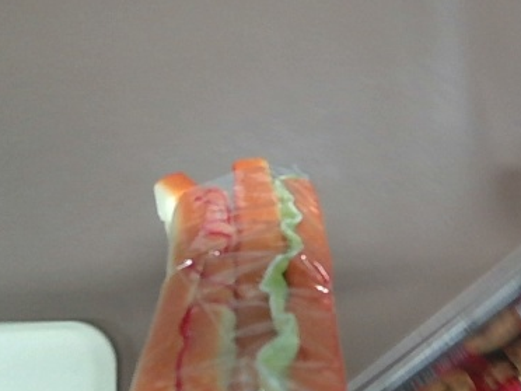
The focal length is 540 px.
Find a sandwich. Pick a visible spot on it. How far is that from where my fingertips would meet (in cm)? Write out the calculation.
Where the fingertips would meet: at (256, 365), depth ≈ 15.5 cm
Sandwich: at (235, 327), depth ≈ 11.2 cm
Forward = object depth - fingertip depth = 11.2 - 15.5 = -4.3 cm
Right of the fingertips ≈ -0.2 cm
Down from the fingertips ≈ -2.3 cm
Distance = √(forward² + right² + down²) = √((-4.3)² + (-0.2)² + (-2.3)²) = 4.9 cm
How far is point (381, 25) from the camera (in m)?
0.44
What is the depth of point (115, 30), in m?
0.43
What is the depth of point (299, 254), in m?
0.14
